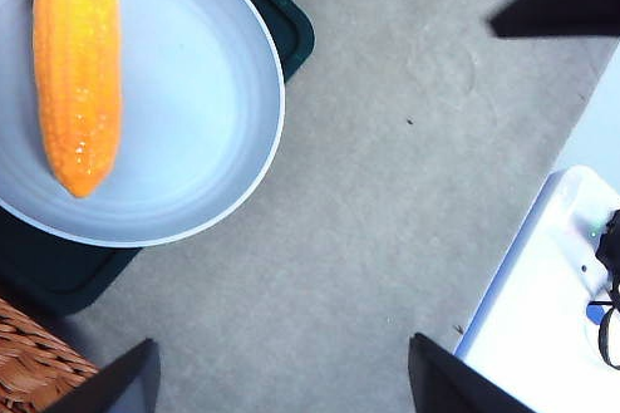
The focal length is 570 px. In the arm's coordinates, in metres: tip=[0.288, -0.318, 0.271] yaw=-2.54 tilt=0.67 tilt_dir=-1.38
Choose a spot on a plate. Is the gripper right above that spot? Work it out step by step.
Plate: pixel (200, 78)
Going straight down, the gripper lands at: (167, 358)
Error right in the picture: about 0.012 m
Error up in the picture: about 0.182 m
Picture right, in the arm's axes = (cos(yaw), sin(yaw)) = (cos(-2.54), sin(-2.54)) = (-0.824, -0.566)
Picture up, in the arm's axes = (-sin(yaw), cos(yaw)) = (0.566, -0.824)
Move = error right * picture right + error up * picture up = 0.012 * (-0.824, -0.566) + 0.182 * (0.566, -0.824) = (0.093, -0.157) m
Target = tip + move = (0.288, -0.318) + (0.093, -0.157) = (0.381, -0.475) m
Distance to move = sqrt(0.093^2 + (-0.157)^2) = 0.182 m
Lined up (within 0.02 m)? 0.182 >= 0.02, so no
